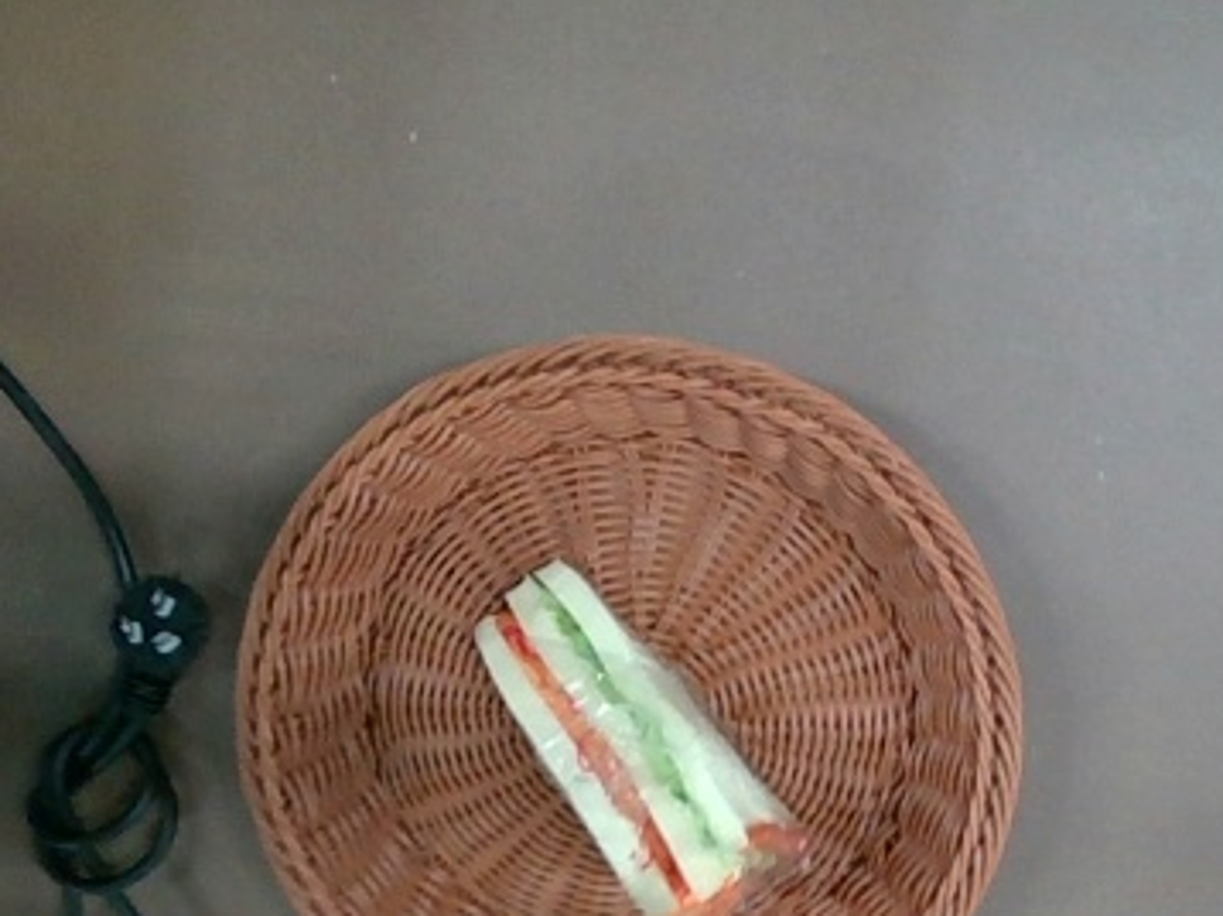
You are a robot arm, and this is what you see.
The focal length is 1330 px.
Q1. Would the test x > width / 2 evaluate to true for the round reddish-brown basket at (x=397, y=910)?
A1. No.

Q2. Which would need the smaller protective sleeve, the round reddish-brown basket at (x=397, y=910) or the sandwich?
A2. The sandwich.

